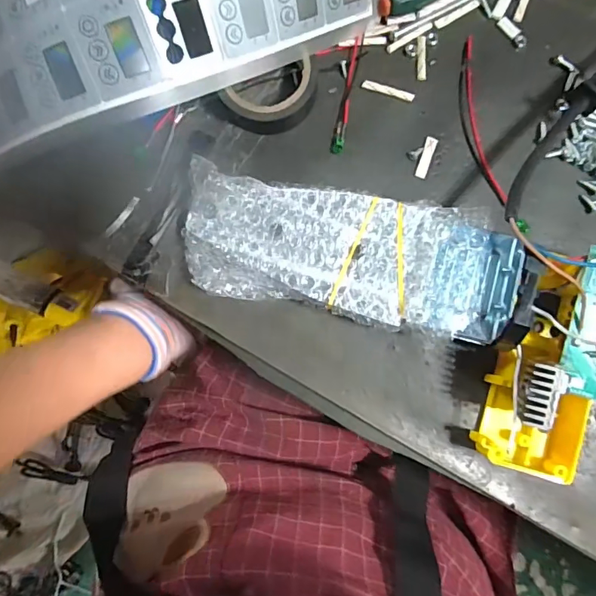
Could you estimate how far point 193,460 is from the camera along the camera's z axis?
35.6 cm

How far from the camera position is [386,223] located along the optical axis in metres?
0.24

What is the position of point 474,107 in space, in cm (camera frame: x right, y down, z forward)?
(10.7, -11.6, 27.4)

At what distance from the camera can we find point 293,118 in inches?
10.73

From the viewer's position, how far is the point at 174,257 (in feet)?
0.87

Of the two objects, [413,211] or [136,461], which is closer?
[413,211]

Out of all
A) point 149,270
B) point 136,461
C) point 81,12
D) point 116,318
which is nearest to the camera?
point 81,12

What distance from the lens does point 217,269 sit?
0.25m

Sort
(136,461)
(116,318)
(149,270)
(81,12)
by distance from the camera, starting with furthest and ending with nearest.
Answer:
(136,461)
(116,318)
(149,270)
(81,12)

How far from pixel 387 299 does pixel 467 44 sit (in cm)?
17.1

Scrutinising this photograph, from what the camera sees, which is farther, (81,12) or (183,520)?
(183,520)

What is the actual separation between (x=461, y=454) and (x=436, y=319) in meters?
0.09

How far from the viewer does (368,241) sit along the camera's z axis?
24.3 centimetres

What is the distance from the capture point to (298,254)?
9.52 inches

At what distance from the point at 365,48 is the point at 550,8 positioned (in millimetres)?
120

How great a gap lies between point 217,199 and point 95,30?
93mm

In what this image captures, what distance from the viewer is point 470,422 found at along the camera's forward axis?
26.0 centimetres

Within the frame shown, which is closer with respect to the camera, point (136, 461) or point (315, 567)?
point (315, 567)

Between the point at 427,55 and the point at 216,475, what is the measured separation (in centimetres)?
32.8

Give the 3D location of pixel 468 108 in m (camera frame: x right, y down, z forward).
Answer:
(0.104, -0.115, 0.274)

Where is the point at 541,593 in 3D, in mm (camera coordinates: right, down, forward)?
(554, 674, 1003)

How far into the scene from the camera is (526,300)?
0.22m
